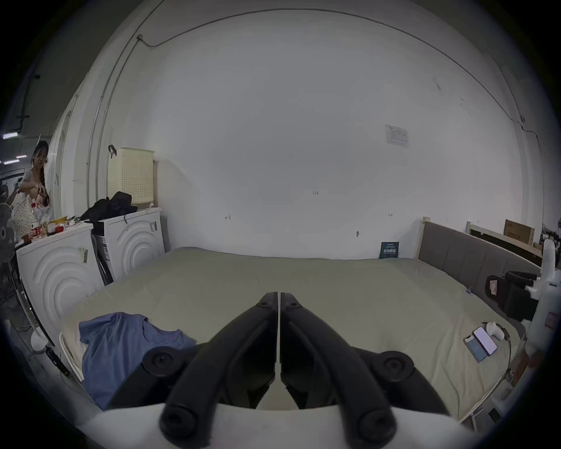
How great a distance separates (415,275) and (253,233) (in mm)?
1155

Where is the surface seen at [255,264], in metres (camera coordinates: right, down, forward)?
(-0.160, 0.249, 1.034)

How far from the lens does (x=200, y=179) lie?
117.2cm

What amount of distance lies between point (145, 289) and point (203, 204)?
2.560 ft

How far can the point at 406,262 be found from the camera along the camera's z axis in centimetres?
99.7

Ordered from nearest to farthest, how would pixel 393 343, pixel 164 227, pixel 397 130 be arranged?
pixel 393 343 < pixel 397 130 < pixel 164 227

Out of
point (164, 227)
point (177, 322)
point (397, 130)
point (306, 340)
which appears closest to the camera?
point (306, 340)

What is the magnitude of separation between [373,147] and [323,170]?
0.442m

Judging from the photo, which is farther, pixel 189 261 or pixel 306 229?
pixel 306 229

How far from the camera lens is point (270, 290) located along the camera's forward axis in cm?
74.0

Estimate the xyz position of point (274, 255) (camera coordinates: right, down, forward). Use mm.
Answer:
(-47, 229, 1234)

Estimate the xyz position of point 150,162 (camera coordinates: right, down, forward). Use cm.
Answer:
(-111.4, -53.4, 106.2)

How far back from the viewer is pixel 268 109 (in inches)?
40.15

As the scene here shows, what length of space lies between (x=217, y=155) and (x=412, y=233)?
1679mm

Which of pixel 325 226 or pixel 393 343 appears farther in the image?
pixel 325 226

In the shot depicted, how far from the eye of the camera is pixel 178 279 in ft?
2.429

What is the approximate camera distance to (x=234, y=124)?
106.2 centimetres

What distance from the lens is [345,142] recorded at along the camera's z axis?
1.031m

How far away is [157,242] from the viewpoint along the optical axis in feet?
3.615

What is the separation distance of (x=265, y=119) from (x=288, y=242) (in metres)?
0.919

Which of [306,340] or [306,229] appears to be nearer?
[306,340]

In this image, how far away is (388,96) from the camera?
0.898 m

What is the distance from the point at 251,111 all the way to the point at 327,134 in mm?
583
